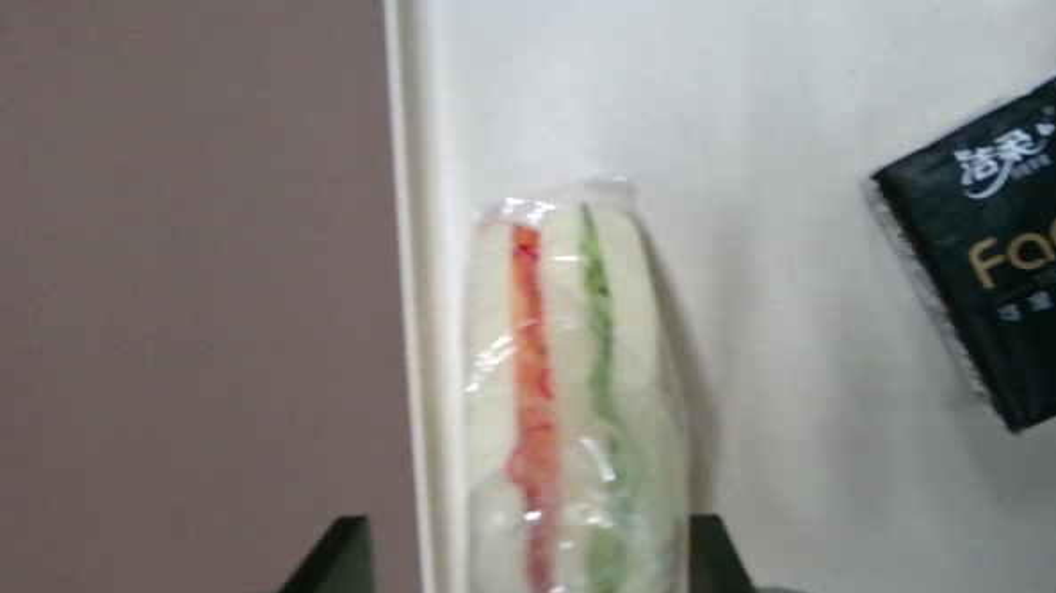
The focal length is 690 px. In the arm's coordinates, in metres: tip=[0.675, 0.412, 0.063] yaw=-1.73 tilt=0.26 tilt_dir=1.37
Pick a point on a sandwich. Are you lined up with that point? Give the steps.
Sandwich: pixel (570, 478)
Where the gripper would land: (534, 534)
Offset right in the picture: about 0.007 m
Offset up in the picture: about 0.012 m
Picture right, in the arm's axes = (cos(yaw), sin(yaw)) = (cos(-1.73), sin(-1.73)) = (-0.159, -0.987)
Picture up, in the arm's axes = (-sin(yaw), cos(yaw)) = (0.987, -0.159)
Move = offset right * picture right + offset up * picture up = 0.007 * (-0.159, -0.987) + 0.012 * (0.987, -0.159) = (0.011, -0.009) m
New position = tip + move = (0.675, 0.412) + (0.011, -0.009) = (0.686, 0.403) m
Length of the move = sqrt(0.011^2 + (-0.009)^2) = 0.014 m
Lined up (within 0.02 m)? 0.014 < 0.02, so yes
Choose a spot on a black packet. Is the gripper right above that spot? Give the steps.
Black packet: pixel (1019, 264)
Where the gripper would land: (534, 534)
Offset right in the picture: about 0.107 m
Offset up in the picture: about 0.058 m
Picture right, in the arm's axes = (cos(yaw), sin(yaw)) = (cos(-1.73), sin(-1.73)) = (-0.159, -0.987)
Picture up, in the arm's axes = (-sin(yaw), cos(yaw)) = (0.987, -0.159)
Move = offset right * picture right + offset up * picture up = 0.107 * (-0.159, -0.987) + 0.058 * (0.987, -0.159) = (0.040, -0.115) m
New position = tip + move = (0.675, 0.412) + (0.040, -0.115) = (0.715, 0.297) m
Length of the move = sqrt(0.040^2 + (-0.115)^2) = 0.122 m
Lined up (within 0.02 m)? 0.122 >= 0.02, so no
